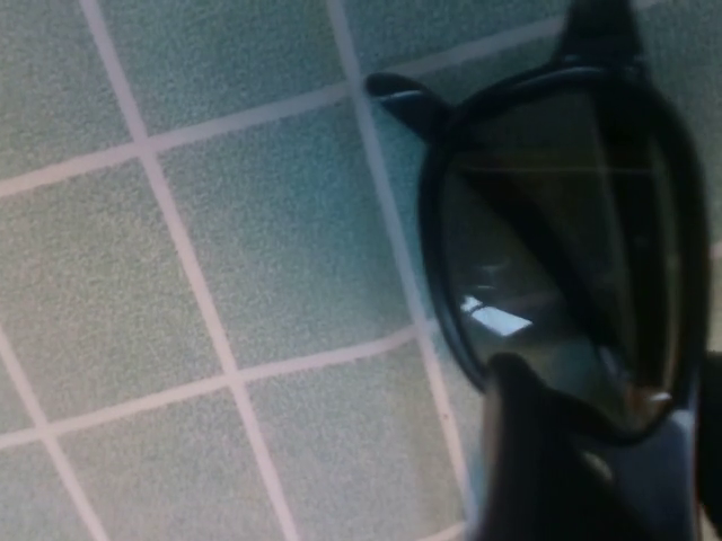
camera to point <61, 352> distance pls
Approximately 14.1 centimetres.
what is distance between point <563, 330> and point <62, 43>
Approximately 11.0 centimetres.
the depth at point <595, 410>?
Approximately 14.7 centimetres.
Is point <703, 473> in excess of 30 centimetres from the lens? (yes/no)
No.
